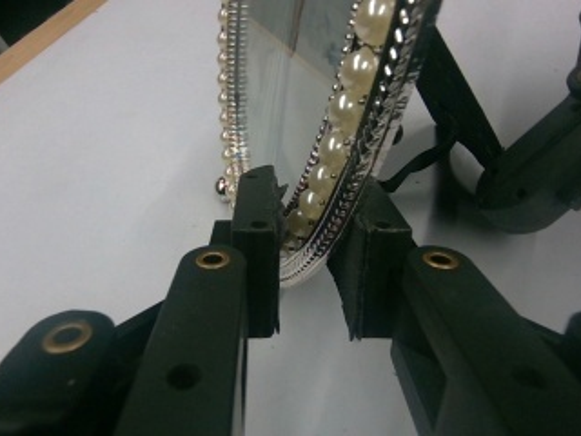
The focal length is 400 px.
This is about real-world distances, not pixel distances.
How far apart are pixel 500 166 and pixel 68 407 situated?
129 millimetres

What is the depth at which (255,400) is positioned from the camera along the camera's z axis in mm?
131

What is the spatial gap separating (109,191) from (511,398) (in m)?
0.203

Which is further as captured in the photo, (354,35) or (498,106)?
(498,106)

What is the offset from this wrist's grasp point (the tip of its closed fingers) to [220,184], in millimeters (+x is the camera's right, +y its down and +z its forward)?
(-36, -12, 86)

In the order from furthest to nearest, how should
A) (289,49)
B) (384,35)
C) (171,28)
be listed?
1. (171,28)
2. (289,49)
3. (384,35)

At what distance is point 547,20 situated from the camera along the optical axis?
242 millimetres

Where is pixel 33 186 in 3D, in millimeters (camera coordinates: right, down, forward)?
(-147, -18, 219)

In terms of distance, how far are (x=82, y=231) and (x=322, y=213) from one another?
15.1 cm

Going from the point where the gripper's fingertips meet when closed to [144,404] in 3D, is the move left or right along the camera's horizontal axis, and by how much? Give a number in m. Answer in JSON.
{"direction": "left", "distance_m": 0.019}

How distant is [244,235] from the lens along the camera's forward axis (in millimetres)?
82

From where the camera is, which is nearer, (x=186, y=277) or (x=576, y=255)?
(x=186, y=277)

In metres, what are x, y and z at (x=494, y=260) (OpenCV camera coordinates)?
(0.077, 0.016, 0.150)

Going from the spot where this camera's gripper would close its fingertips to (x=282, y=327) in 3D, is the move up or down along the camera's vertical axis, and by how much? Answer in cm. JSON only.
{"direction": "down", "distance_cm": 4.5}

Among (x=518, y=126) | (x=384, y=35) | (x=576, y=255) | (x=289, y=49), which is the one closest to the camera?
(x=384, y=35)

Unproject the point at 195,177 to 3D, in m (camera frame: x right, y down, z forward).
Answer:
(-0.050, -0.021, 0.203)

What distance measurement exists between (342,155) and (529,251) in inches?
4.28

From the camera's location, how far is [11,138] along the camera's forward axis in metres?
0.253

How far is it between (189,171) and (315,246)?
132mm

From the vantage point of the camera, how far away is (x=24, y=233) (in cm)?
19.7

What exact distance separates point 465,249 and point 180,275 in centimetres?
12.1

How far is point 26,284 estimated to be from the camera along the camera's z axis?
0.176 meters

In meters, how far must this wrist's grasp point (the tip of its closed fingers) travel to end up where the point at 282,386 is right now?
0.067

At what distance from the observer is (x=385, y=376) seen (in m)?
0.130

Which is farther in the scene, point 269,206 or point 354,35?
point 269,206

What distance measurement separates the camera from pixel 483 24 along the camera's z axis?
251 millimetres

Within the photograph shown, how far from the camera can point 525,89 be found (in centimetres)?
20.6
